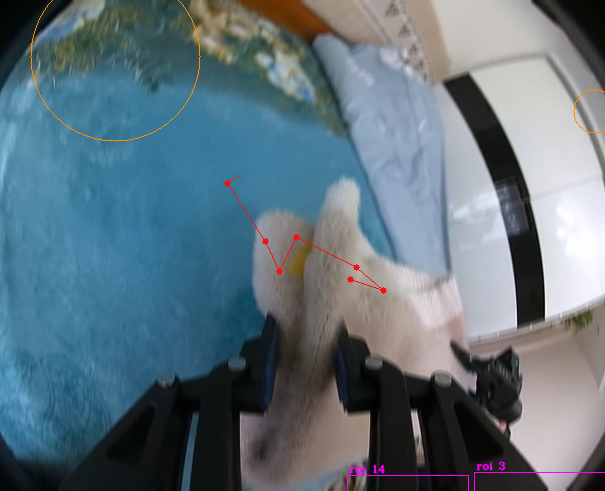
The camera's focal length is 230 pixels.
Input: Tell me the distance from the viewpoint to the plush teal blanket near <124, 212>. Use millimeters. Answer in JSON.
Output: {"value_mm": 144}
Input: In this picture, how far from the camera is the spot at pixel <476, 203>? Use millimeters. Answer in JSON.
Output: {"value_mm": 1305}
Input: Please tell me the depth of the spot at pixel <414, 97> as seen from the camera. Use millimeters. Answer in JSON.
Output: {"value_mm": 664}
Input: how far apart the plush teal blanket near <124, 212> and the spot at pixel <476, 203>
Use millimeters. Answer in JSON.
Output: {"value_mm": 1867}
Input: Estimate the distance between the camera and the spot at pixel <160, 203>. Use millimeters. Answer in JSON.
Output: {"value_mm": 171}
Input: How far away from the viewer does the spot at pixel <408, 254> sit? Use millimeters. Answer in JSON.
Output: {"value_mm": 589}
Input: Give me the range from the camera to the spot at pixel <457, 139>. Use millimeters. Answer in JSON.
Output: {"value_mm": 1252}
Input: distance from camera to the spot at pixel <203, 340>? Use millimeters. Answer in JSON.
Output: {"value_mm": 175}
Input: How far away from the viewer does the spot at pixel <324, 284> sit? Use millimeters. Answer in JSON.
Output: {"value_mm": 111}
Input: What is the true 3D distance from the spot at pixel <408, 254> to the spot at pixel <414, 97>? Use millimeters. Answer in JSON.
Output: {"value_mm": 642}
